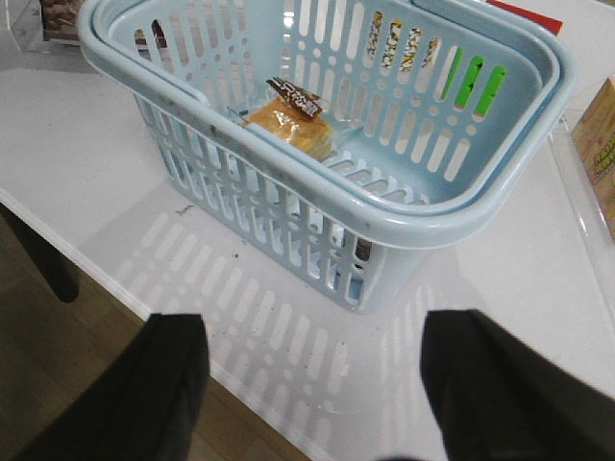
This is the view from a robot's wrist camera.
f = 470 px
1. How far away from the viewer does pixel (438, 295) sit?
The depth is 423 millimeters.
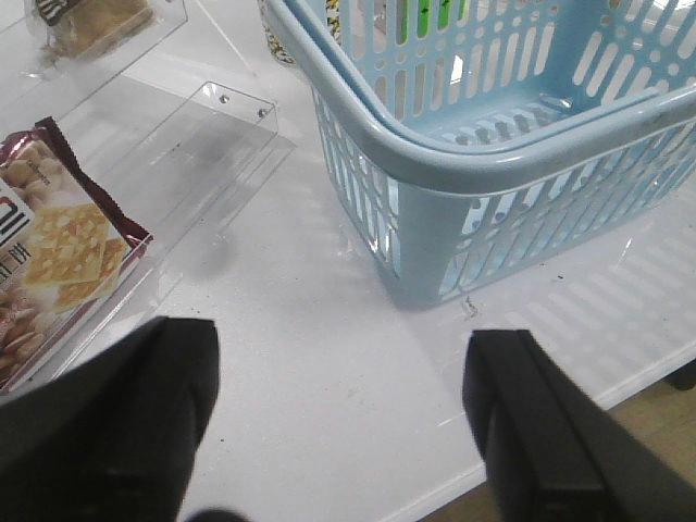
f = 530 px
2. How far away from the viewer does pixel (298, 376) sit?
The depth is 368 millimeters.
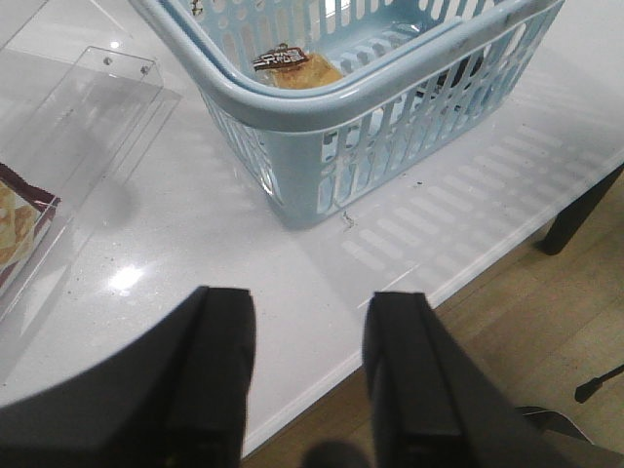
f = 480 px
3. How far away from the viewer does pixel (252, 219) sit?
The depth is 423 millimeters.
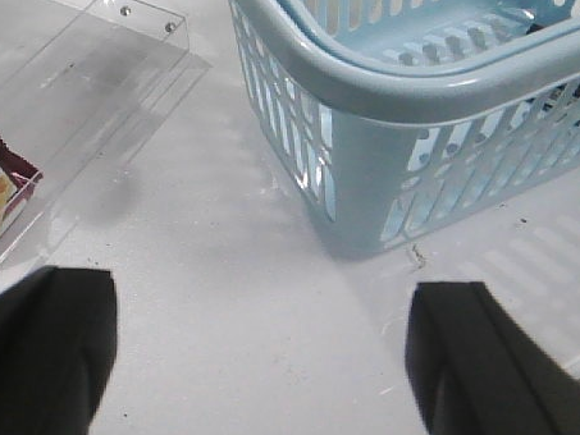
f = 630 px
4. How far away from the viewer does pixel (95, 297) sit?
The depth is 104 millimeters.
